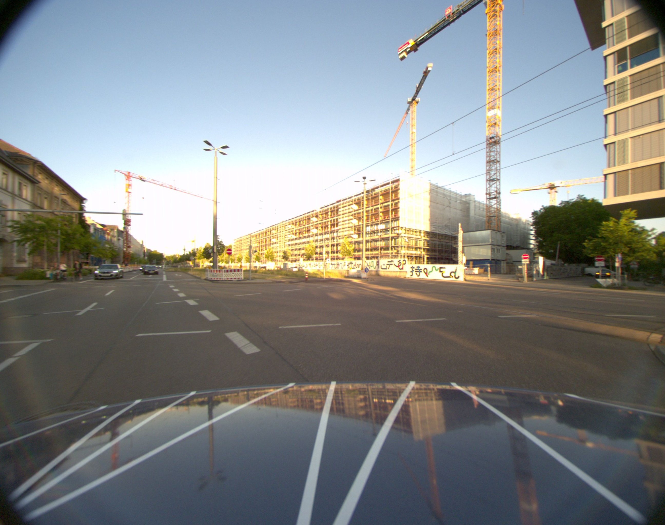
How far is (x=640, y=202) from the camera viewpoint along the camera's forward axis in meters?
23.0

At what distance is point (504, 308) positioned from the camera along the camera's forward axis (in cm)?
896

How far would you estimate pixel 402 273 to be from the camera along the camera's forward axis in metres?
37.6

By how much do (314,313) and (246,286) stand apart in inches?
434

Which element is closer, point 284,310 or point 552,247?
point 284,310

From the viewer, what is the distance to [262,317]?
23.4 feet

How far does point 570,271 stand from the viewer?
4631 centimetres

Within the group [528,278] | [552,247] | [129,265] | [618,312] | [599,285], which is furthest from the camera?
[552,247]

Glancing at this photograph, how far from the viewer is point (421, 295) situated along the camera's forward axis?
12.8 metres

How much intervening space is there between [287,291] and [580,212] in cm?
8751

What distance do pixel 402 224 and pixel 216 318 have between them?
154 feet

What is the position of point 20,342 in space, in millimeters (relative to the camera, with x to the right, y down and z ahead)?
(-6721, 1661, 5006)

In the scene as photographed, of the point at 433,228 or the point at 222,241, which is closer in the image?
the point at 222,241

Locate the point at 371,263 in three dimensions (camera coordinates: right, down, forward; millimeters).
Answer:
(7156, -380, 44578)

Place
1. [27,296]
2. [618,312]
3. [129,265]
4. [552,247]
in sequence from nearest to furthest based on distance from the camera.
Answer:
[618,312], [27,296], [129,265], [552,247]

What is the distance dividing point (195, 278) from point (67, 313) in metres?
20.6

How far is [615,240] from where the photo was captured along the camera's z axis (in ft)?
68.0

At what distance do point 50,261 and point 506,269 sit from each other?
78066mm

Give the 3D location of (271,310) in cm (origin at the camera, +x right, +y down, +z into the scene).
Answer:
(-216, 158, 807)

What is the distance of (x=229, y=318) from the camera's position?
280 inches

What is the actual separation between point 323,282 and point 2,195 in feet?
114

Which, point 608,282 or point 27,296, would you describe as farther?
point 608,282

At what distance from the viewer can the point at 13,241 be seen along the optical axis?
2605 centimetres
